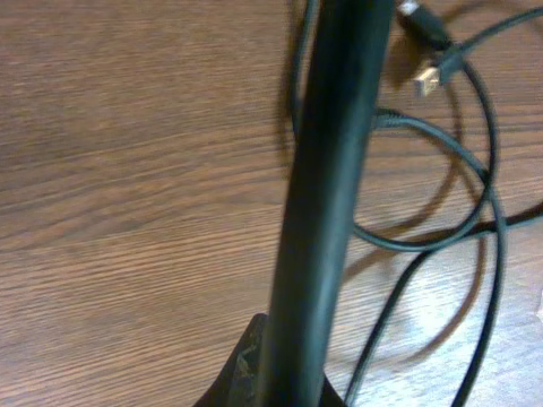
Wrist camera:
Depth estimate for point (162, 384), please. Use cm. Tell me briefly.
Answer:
Looking through the camera, point (162, 384) is about 17.3cm away.
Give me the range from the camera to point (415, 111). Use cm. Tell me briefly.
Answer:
In camera coordinates, point (415, 111) has a depth of 21.8cm.
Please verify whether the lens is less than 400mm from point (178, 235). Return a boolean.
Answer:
True
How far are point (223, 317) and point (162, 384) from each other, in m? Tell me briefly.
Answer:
Point (162, 384) lies at a distance from point (223, 317) of about 0.041m.
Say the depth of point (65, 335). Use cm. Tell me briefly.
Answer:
The range from the camera to point (65, 335) is 16.3cm.
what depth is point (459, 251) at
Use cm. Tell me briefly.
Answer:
The camera sees point (459, 251) at a depth of 22.4cm.
